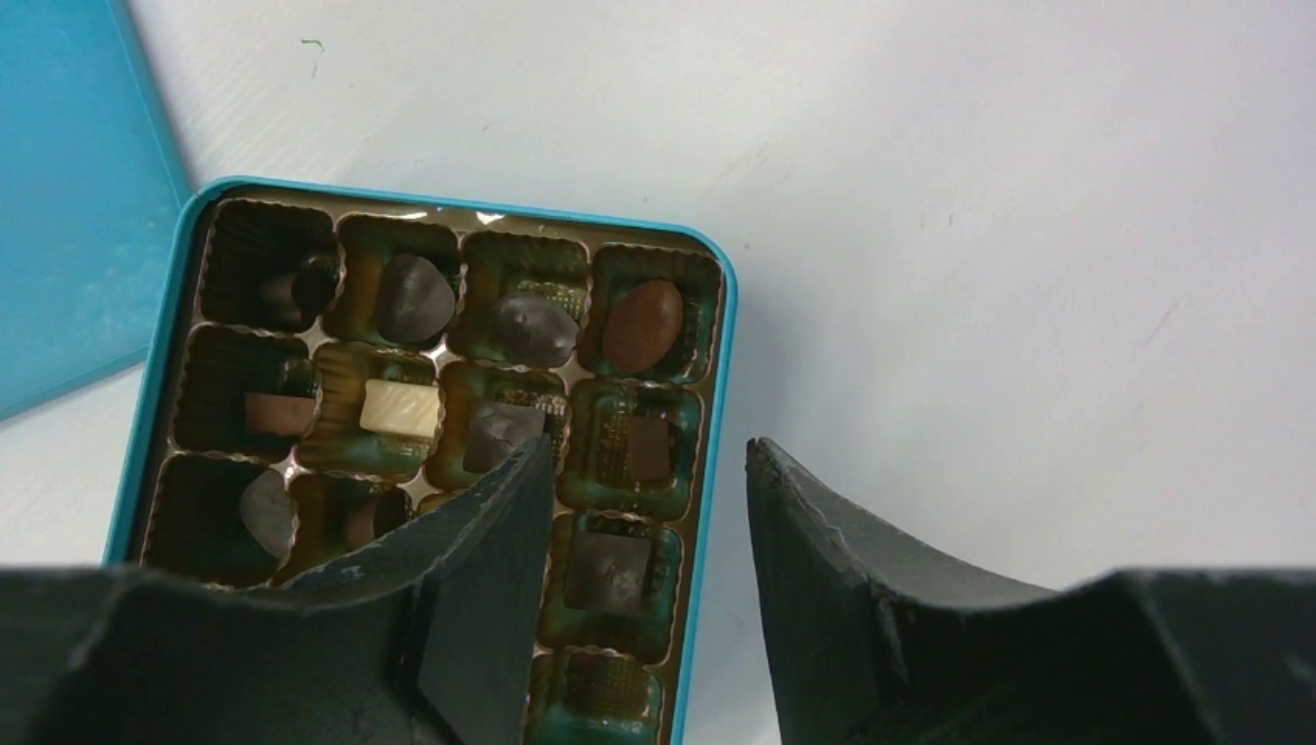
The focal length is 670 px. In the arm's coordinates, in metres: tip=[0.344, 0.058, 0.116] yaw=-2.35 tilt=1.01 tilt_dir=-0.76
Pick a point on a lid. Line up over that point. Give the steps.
Lid: pixel (93, 182)
Spot straight below the gripper: (657, 453)
Offset right in the image ≈ -0.238 m
Offset up in the image ≈ 0.112 m
Image right, in the arm's axes = (cos(yaw), sin(yaw)) = (cos(-2.35), sin(-2.35)) = (-0.703, -0.711)
Image up, in the arm's axes = (-sin(yaw), cos(yaw)) = (0.711, -0.703)
Move = offset right · image right + offset up · image up = -0.238 · (-0.703, -0.711) + 0.112 · (0.711, -0.703) = (0.247, 0.090) m
Target = tip + move = (0.344, 0.058) + (0.247, 0.090) = (0.591, 0.148) m
Length of the move = √(0.247² + 0.090²) = 0.263 m
Lined up to begin with (within 0.02 m)? 0.263 ≥ 0.02, so no
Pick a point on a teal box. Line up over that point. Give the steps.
Teal box: pixel (267, 228)
Spot straight below the gripper: (657, 453)
Offset right in the image ≈ -0.136 m
Offset up in the image ≈ 0.077 m
Image right, in the arm's axes = (cos(yaw), sin(yaw)) = (cos(-2.35), sin(-2.35)) = (-0.703, -0.711)
Image up, in the arm's axes = (-sin(yaw), cos(yaw)) = (0.711, -0.703)
Move = offset right · image right + offset up · image up = -0.136 · (-0.703, -0.711) + 0.077 · (0.711, -0.703) = (0.150, 0.043) m
Target = tip + move = (0.344, 0.058) + (0.150, 0.043) = (0.494, 0.101) m
Length of the move = √(0.150² + 0.043²) = 0.156 m
Lined up to begin with (within 0.02 m)? 0.156 ≥ 0.02, so no
